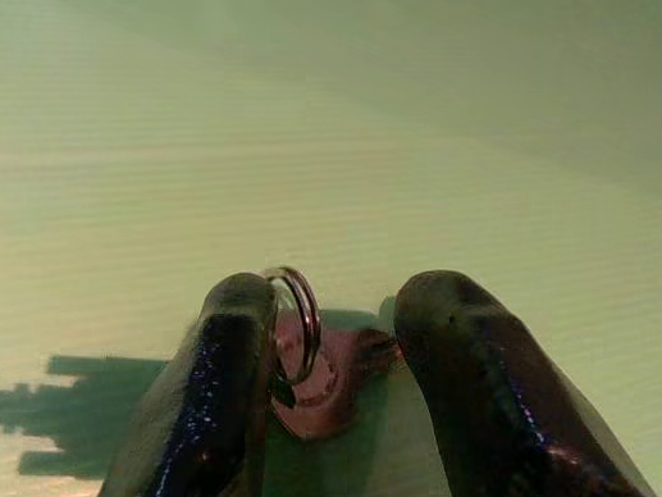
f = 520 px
greater camera distance (the spot at [297, 113], the keys at pixel [319, 378]):
spot at [297, 113]
the spot at [377, 283] or the spot at [54, 486] farther away:
spot at [377, 283]
the spot at [112, 135] vs the spot at [296, 400] depth delta (cm):
2.5
depth margin the spot at [246, 245] over the spot at [391, 464] (cm):
2.2
Distance (the spot at [54, 486], the keys at pixel [319, 378]) (cm):
5.0
